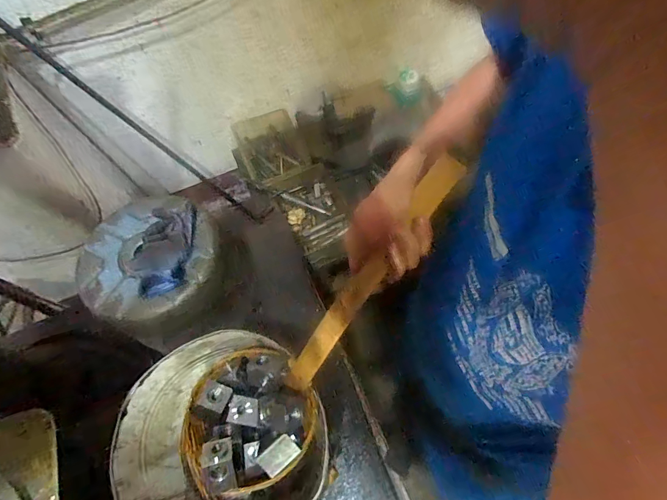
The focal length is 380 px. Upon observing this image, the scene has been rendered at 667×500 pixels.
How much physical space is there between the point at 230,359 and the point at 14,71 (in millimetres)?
893

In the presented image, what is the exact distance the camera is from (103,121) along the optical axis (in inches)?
42.52

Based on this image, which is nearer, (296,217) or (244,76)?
(296,217)

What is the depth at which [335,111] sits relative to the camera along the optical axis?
1183 mm

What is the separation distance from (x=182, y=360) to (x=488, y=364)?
0.378 meters

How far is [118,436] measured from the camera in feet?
1.451

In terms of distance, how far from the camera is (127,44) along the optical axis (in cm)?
94.3

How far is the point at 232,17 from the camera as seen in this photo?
1006mm

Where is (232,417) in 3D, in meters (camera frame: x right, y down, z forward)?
(-0.107, 0.178, 0.404)

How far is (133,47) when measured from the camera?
3.128ft

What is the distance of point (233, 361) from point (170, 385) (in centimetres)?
12.2

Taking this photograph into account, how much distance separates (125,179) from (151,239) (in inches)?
31.57

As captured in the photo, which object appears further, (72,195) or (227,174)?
(227,174)

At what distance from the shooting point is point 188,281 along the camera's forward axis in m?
0.559

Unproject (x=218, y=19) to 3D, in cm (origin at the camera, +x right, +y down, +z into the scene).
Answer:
(-30.0, -60.1, 99.4)

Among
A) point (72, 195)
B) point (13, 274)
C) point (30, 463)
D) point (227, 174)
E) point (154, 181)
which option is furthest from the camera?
point (227, 174)

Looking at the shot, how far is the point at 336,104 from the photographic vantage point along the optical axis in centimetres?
117.2

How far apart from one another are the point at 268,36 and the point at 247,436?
1.052 metres

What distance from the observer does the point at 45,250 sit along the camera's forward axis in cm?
104.0

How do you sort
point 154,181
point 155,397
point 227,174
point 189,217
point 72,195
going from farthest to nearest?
1. point 227,174
2. point 154,181
3. point 72,195
4. point 189,217
5. point 155,397

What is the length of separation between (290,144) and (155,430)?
929 mm

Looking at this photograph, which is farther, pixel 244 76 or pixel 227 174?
pixel 227 174

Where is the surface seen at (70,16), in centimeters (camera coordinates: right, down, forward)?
(-56.6, -50.3, 83.7)
